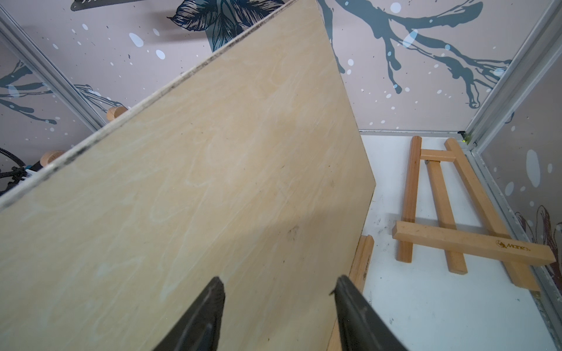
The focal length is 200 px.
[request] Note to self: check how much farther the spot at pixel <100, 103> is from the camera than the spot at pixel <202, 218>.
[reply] 0.566 metres
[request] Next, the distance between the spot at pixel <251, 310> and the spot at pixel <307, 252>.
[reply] 0.078 metres
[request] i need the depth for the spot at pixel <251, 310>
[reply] 0.154 metres
